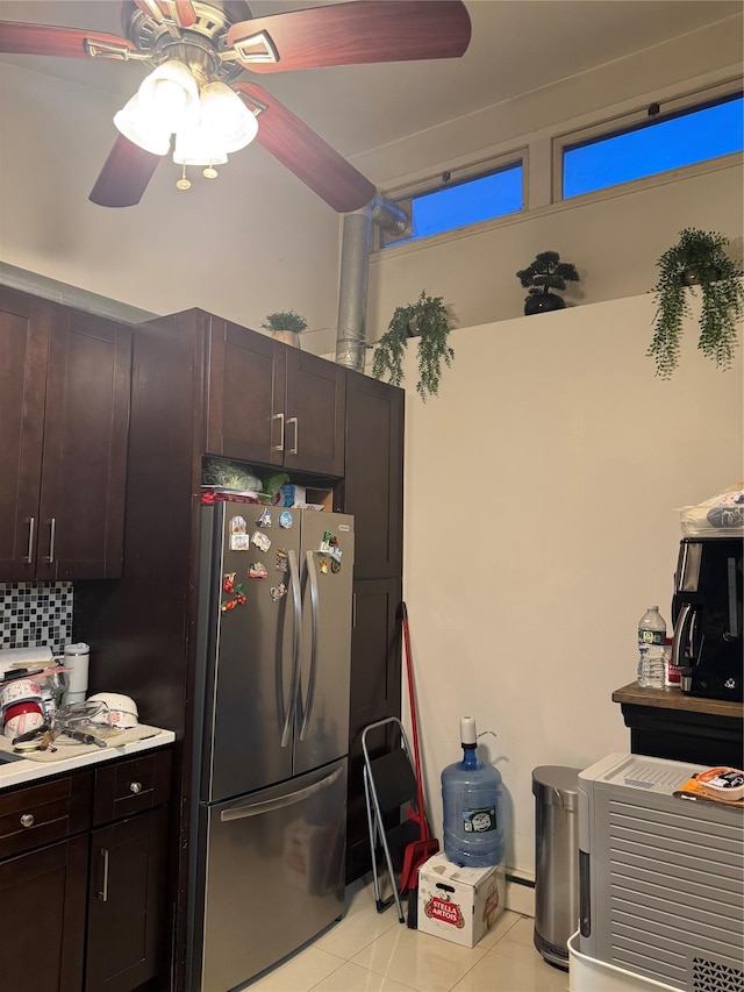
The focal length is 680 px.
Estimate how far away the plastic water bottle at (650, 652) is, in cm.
196.6
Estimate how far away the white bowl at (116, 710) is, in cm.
248.4
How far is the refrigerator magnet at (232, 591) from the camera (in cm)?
242.4
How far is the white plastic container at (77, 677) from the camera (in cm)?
268.0
